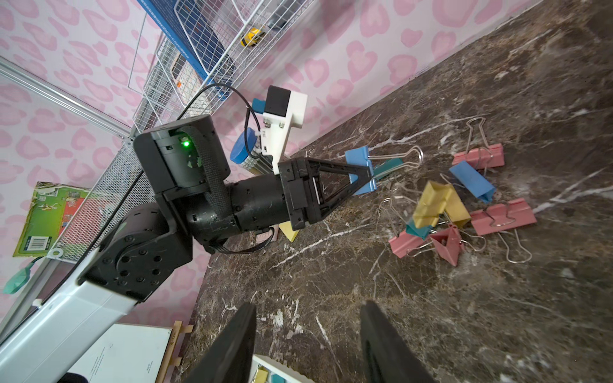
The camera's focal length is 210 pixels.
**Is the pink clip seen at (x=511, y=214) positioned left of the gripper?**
no

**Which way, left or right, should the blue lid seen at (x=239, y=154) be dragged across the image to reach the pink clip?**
right

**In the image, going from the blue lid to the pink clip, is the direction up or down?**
down

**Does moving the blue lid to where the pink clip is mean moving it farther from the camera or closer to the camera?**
closer

